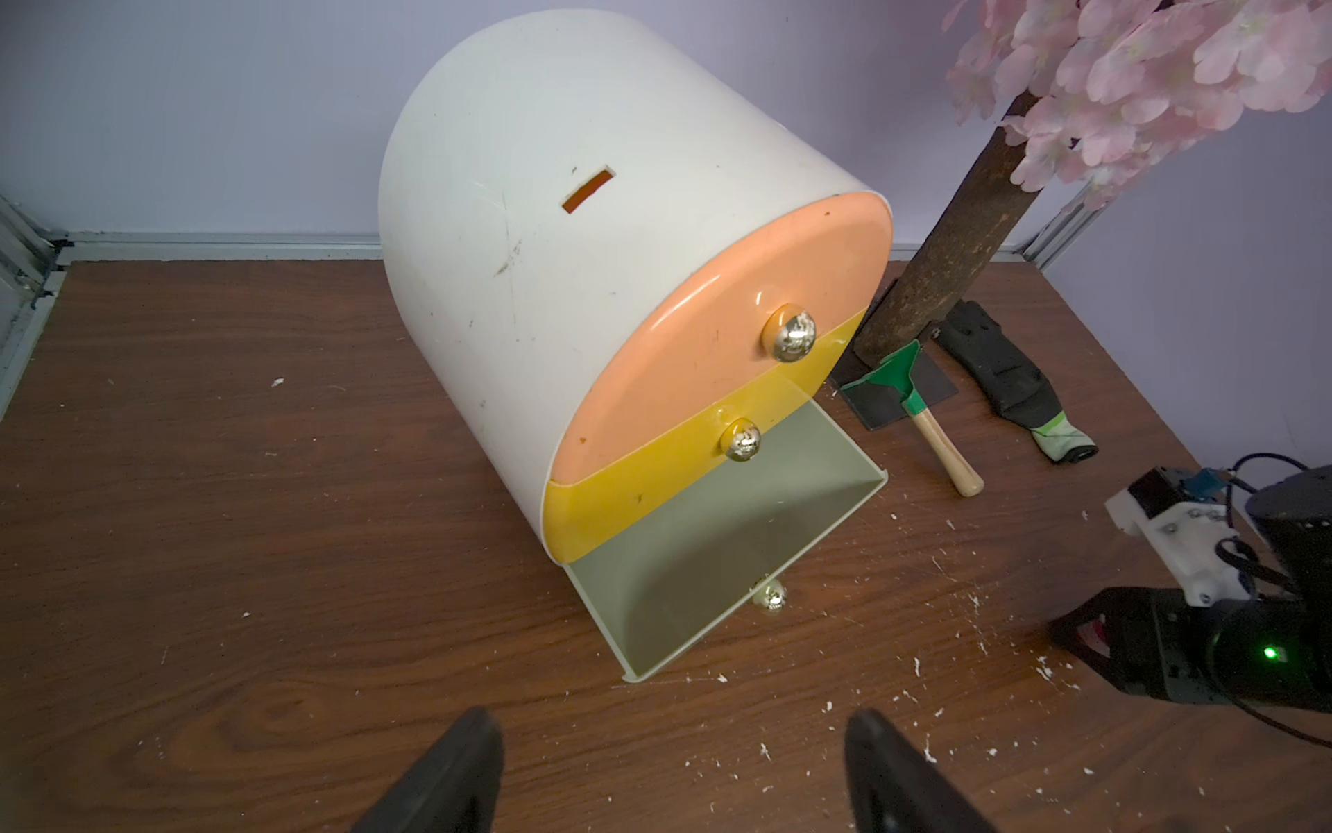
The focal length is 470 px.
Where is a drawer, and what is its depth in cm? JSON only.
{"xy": [577, 251], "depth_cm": 16.9}
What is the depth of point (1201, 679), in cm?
29.3
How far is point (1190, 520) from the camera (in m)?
0.321
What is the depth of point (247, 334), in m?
0.393
